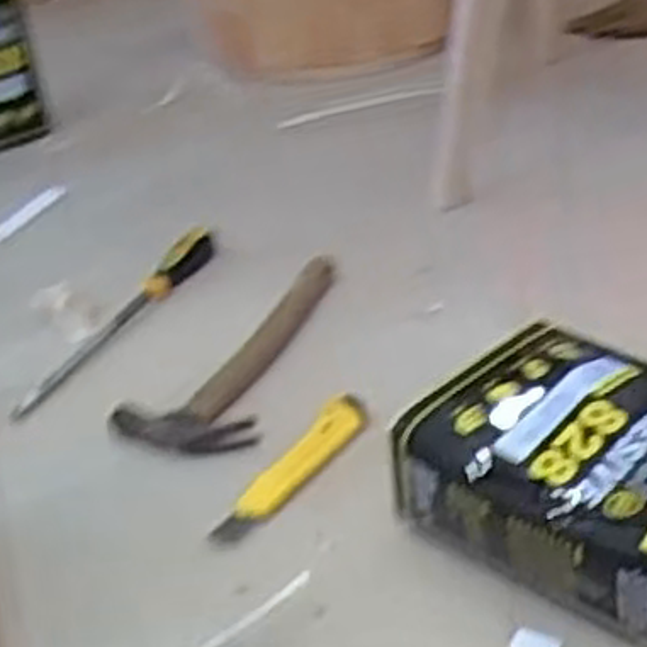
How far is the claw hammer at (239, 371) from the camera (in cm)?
98.1
